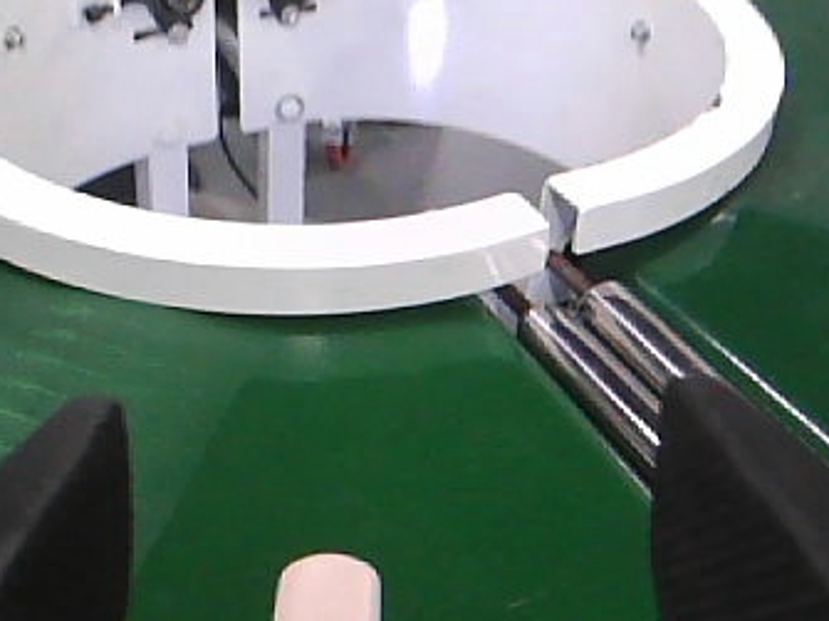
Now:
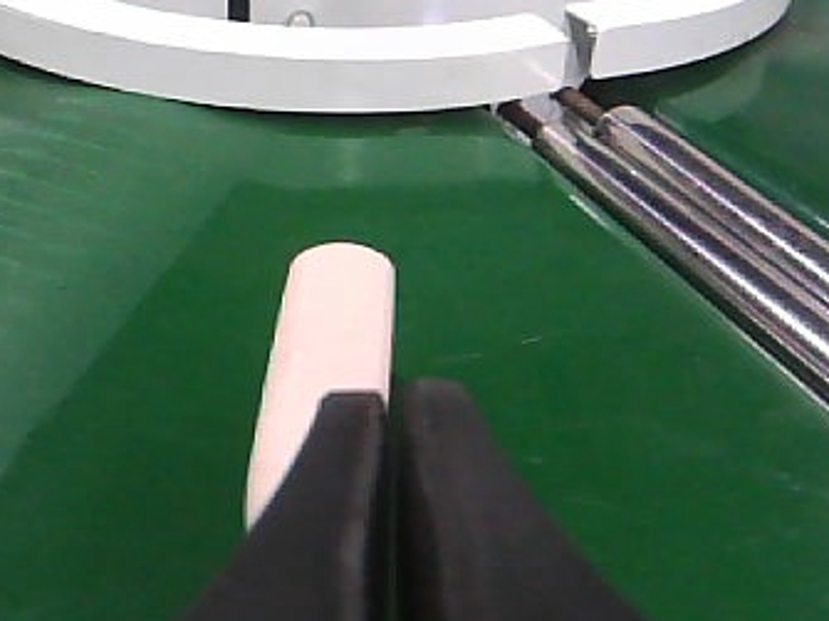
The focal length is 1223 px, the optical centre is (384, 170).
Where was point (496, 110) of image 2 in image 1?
[482, 296]
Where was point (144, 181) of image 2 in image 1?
[139, 414]
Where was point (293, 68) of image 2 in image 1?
[281, 275]
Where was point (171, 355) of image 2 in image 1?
out of view
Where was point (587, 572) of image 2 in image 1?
on the gripper
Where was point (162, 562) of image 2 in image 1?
out of view
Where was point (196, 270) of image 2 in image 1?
[191, 530]
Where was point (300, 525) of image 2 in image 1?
on the gripper
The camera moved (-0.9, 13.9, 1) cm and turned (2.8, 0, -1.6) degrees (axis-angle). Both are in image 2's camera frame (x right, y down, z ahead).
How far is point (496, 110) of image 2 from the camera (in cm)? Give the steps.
Match in image 1: (482, 296)
Lens distortion: small
With the camera's turn undone = (482, 296) rotated by (-2.8, 0, 1.6) degrees = (478, 359)
Shift in y = 359 - 110 = 249 px
Pixels from centre = 359 - 170 = 189 px
Depth = (focal length * move down - pixels from centre * move ahead) / shift = (1223 * 13.9 - 189 * 1) / 249 = (16999.7 - 189) / 249 = 16810.7 / 249 = 67.5 cm
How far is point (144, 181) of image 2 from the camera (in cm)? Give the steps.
Match in image 1: (139, 414)
Lens distortion: small
With the camera's turn undone = (139, 414) rotated by (-2.8, 0, 1.6) degrees = (129, 470)
Shift in y = 470 - 181 = 289 px
Pixels from centre = 470 - 170 = 300 px
Depth = (focal length * move down - pixels from centre * move ahead) / shift = (1223 * 13.9 - 300 * 1) / 289 = (16999.7 - 300) / 289 = 16699.7 / 289 = 57.8 cm
